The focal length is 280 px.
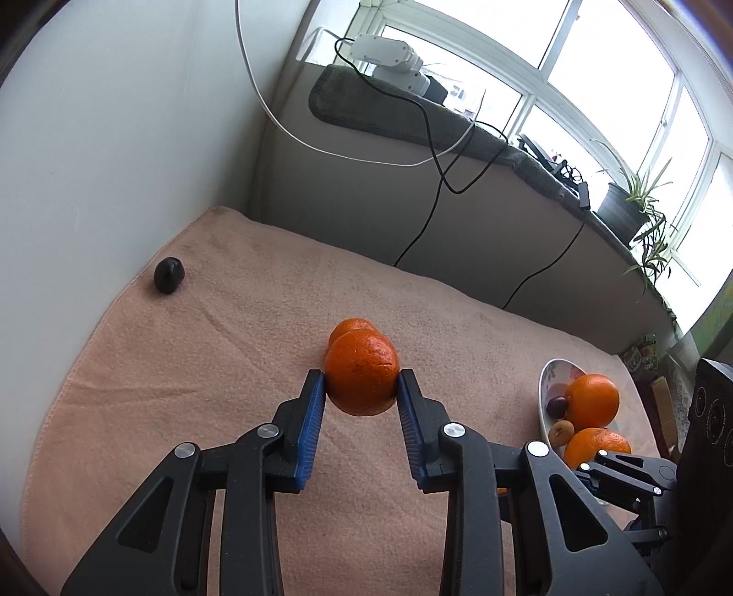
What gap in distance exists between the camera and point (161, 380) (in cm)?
13.6

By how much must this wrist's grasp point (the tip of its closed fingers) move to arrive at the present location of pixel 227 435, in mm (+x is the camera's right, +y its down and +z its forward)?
(-75, 39, 4)

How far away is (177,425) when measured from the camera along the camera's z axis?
124 millimetres

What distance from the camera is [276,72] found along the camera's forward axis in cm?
26.4

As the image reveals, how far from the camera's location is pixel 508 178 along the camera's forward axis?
1.170 feet

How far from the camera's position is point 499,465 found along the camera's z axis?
0.066 metres

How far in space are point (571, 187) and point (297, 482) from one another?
66.7cm

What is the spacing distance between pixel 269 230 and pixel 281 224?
16.6cm

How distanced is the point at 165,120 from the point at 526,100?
1.295 m

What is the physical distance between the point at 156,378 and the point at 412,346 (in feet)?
0.651

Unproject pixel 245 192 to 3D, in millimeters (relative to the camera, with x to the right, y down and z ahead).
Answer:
(-174, -169, 374)

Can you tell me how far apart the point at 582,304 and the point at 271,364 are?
0.664m

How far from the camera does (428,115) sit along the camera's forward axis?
12.36 inches

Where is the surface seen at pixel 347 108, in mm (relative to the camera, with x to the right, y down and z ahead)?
(-19, -264, 313)

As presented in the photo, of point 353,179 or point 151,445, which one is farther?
point 353,179

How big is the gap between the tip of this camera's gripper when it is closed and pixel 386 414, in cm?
7.1

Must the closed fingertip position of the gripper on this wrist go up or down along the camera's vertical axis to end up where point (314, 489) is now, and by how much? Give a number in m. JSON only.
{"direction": "down", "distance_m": 0.067}

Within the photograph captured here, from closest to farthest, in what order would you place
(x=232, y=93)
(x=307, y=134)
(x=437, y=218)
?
1. (x=232, y=93)
2. (x=307, y=134)
3. (x=437, y=218)

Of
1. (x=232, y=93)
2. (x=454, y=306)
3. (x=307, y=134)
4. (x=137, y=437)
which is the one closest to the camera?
(x=137, y=437)

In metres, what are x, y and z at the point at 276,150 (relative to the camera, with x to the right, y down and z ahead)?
(-0.124, -0.228, 0.358)

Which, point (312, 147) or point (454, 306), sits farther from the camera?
point (312, 147)

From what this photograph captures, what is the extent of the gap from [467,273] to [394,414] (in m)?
0.349

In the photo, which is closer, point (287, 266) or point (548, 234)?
point (287, 266)

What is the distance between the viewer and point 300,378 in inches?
7.10

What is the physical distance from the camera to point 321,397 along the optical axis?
0.352ft

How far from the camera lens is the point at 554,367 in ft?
0.816

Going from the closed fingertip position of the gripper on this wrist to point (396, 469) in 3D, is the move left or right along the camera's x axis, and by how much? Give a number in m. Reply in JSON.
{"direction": "right", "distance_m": 0.023}
